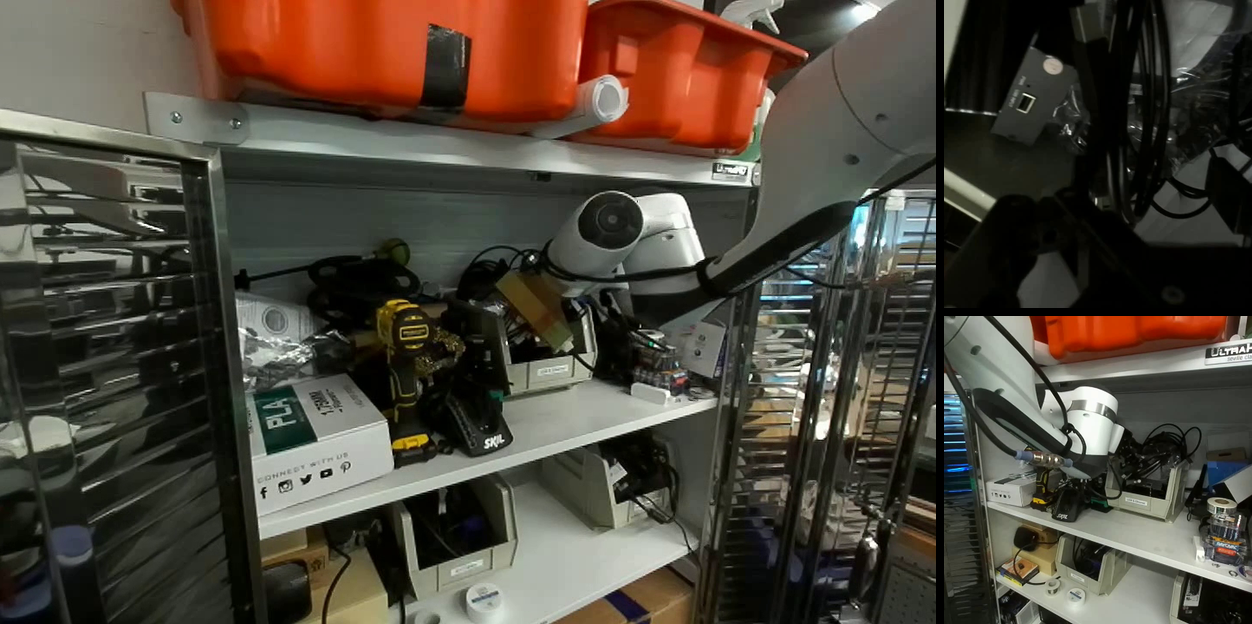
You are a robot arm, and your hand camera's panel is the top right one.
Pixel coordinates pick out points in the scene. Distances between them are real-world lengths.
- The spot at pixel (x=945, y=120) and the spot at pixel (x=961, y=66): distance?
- 6.0 centimetres.
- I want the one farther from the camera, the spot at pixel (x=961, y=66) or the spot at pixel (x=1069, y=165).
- The spot at pixel (x=1069, y=165).
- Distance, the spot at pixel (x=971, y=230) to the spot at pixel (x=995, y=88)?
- 22.9 centimetres.
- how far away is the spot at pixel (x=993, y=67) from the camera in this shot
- 18.1 centimetres.
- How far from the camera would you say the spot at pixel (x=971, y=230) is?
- 35.8 centimetres.
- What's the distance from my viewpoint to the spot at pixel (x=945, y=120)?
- 21.7 centimetres.
